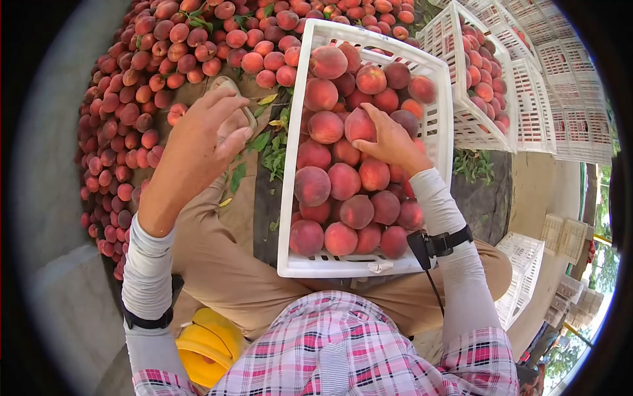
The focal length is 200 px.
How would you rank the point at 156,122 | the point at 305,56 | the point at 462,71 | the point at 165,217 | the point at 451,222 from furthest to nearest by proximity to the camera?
the point at 156,122 > the point at 462,71 > the point at 305,56 > the point at 451,222 > the point at 165,217

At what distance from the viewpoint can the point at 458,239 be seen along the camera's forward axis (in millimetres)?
253

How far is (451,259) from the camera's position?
0.258 meters

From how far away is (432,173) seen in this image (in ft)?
0.905

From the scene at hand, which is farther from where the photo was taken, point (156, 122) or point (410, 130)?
point (156, 122)

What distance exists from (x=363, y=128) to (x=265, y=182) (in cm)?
35.7

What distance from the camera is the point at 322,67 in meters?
0.299

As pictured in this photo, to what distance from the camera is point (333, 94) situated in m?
0.350

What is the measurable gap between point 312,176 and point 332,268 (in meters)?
0.172

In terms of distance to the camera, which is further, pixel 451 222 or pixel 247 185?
pixel 247 185

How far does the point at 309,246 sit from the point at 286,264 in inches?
2.41

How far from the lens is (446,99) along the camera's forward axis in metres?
0.350

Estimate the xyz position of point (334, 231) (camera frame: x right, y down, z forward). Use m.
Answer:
(0.033, 0.053, 0.388)

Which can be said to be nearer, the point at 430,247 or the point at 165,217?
the point at 165,217

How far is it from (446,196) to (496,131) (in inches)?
16.11

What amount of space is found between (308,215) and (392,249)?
20.0cm

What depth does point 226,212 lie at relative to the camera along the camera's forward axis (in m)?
0.600

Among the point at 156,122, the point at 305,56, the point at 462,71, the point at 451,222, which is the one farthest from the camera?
the point at 156,122

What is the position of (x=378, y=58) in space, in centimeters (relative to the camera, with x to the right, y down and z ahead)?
(14.7, -34.9, 37.9)

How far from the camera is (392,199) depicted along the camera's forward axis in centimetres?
40.3

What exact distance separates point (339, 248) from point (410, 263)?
16.5 cm

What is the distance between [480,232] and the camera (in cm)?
77.7

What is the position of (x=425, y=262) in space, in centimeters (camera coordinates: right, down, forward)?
(19.3, 10.5, 31.3)
